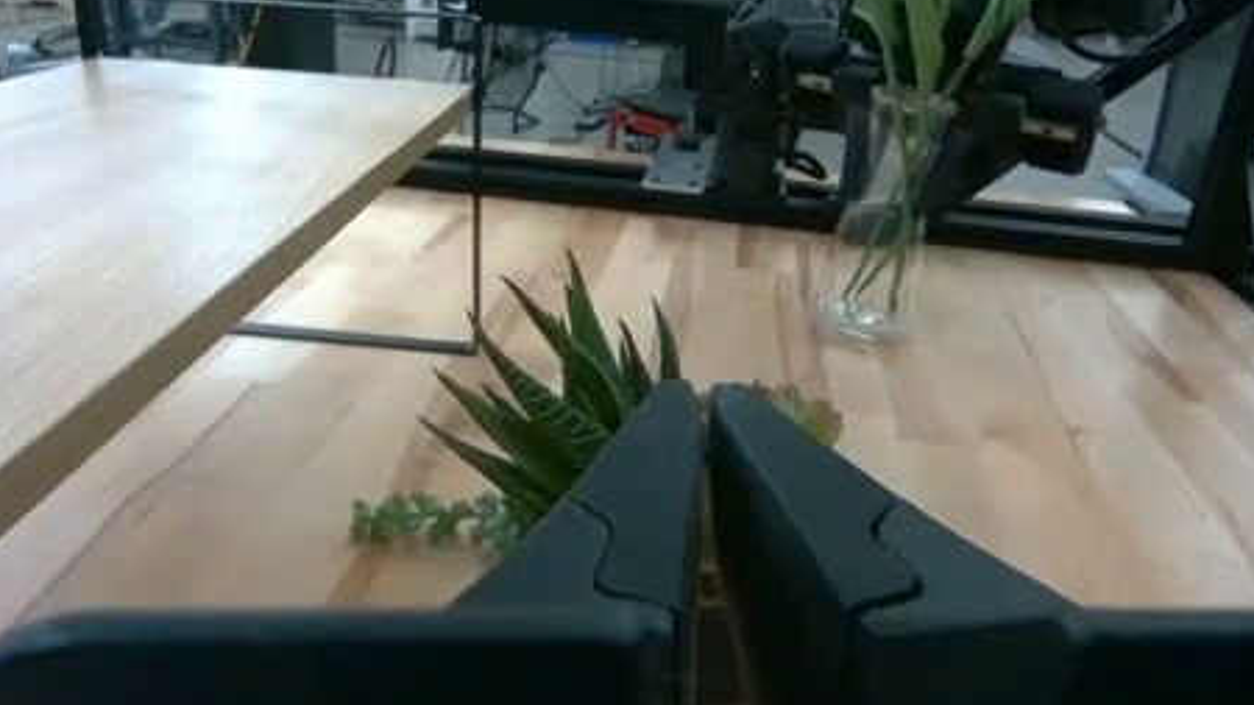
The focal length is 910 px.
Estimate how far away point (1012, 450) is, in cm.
46.4
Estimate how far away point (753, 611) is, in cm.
8.3
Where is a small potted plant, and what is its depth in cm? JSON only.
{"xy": [550, 427], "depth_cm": 27.3}
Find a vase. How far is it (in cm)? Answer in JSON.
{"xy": [868, 288], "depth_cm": 57.7}
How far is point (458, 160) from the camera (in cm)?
80.1
